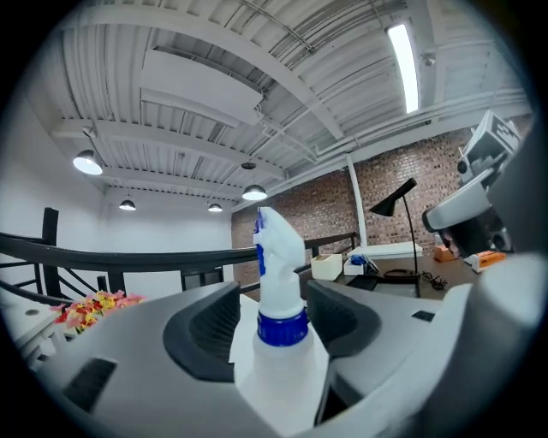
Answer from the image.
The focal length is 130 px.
Question: Is the surface at [189, 210] or the surface at [306, 128] the nearer one?
[A] the surface at [189, 210]
[B] the surface at [306, 128]
Answer: B

Question: depth of the surface at [210, 159] relative to the surface at [383, 148], how much more
[A] 0.21 meters
[B] 0.35 meters
[C] 0.98 meters
[D] 0.58 meters
Answer: C

Question: Let me know the depth of the surface at [354, 122].
[A] 0.48 meters
[B] 2.04 meters
[C] 0.99 meters
[D] 0.23 meters
Answer: B

Question: How far is the surface at [210, 159] from the surface at [189, 210]?
[A] 1.21 meters
[B] 2.77 meters
[C] 1.83 meters
Answer: B

Question: The surface at [386, 161]: less than 1.2 meters from camera?
[A] Yes
[B] No
Answer: B

Question: The surface at [373, 156] is how far from the camera?
[A] 2.20 meters
[B] 4.68 meters
Answer: A

